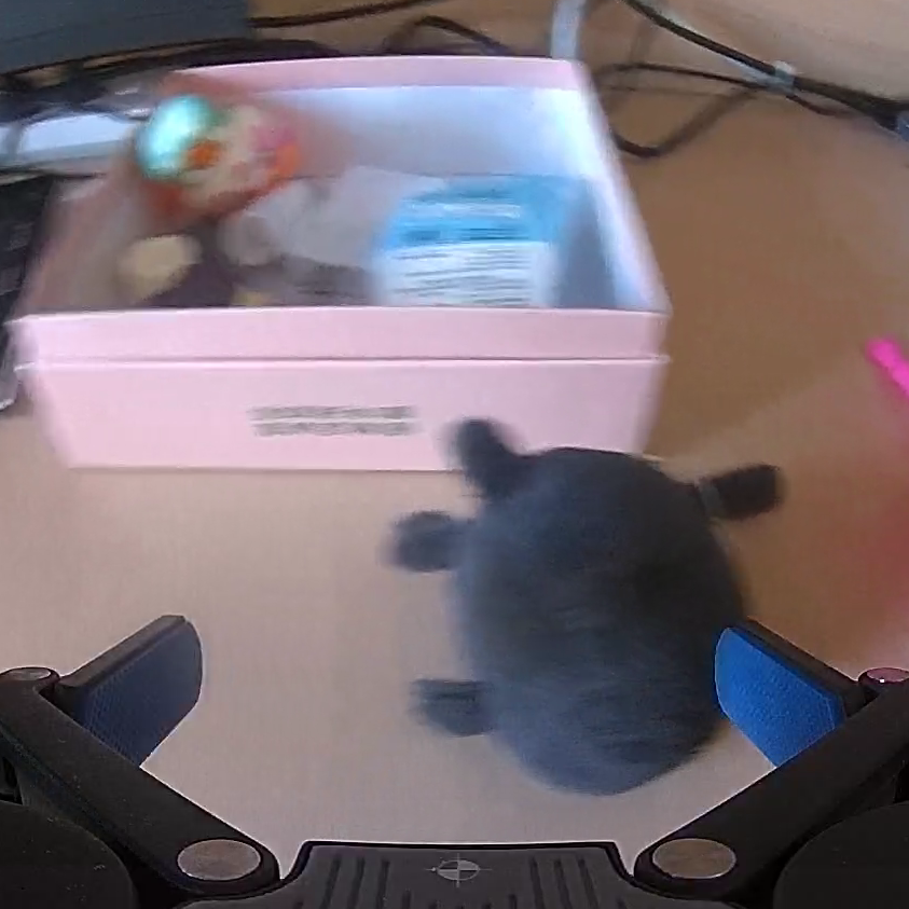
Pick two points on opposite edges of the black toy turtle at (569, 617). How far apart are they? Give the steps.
Physical span: about 8.2 cm
Edges: (543, 783), (596, 449)
Span in pixels = sqrt((596 - 543)^2 + (783 - 449)^2) = 338 px
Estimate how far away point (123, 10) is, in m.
0.309
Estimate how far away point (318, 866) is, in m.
0.060
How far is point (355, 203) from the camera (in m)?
0.350
